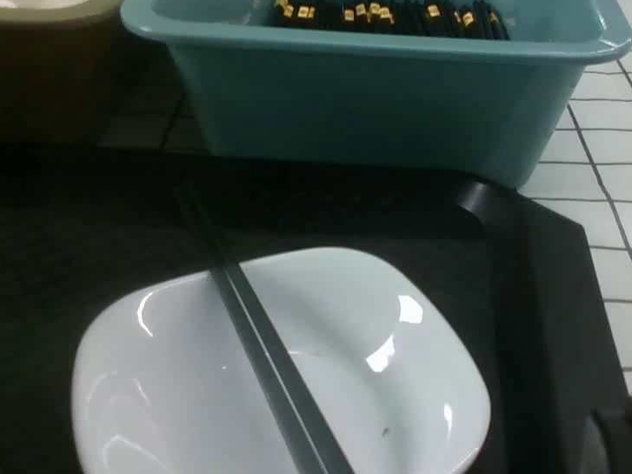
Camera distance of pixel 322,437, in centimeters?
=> Roughly 25.3 cm.
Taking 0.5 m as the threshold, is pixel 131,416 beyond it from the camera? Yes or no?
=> No.
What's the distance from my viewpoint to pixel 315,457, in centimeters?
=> Roughly 24.8 cm.
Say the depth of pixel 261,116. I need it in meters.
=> Roughly 0.391 m.
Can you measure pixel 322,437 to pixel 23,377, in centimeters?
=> Roughly 12.3 cm.
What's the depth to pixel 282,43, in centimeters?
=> Roughly 34.3 cm.
